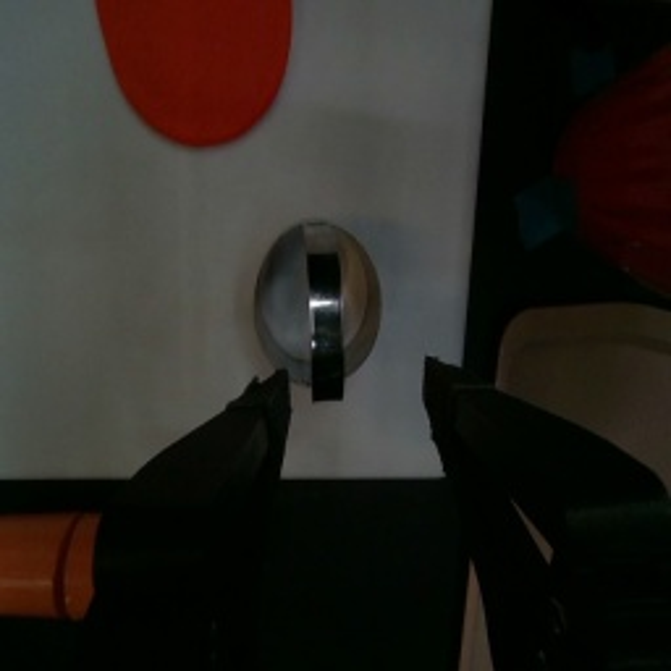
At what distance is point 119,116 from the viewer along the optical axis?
7.54 inches

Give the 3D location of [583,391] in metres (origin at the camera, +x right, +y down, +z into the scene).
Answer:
(0.136, 0.023, 0.221)

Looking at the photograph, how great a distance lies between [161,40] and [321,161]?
0.083m

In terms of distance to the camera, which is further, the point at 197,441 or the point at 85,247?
the point at 85,247

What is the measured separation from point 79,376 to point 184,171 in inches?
3.74

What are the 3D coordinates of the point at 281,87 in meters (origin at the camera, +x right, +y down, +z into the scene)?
(-0.025, -0.090, 0.196)

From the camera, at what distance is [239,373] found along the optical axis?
216 mm

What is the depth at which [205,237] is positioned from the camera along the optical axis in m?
0.204

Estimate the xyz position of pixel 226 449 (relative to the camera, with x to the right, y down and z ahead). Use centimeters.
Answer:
(-2.4, 1.9, 9.1)

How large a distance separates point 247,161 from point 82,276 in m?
0.092

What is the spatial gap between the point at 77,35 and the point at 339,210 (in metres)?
0.134

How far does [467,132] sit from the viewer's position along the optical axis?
0.211 meters

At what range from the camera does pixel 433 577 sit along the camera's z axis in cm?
24.3

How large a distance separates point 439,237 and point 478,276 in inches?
1.01

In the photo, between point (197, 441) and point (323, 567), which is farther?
point (323, 567)

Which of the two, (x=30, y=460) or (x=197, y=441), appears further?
(x=30, y=460)

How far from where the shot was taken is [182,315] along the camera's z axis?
0.683 feet

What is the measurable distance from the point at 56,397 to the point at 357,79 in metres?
0.194

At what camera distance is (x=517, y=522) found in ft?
0.356

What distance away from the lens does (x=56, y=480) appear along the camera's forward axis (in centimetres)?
21.5

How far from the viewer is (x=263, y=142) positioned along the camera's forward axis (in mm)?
200
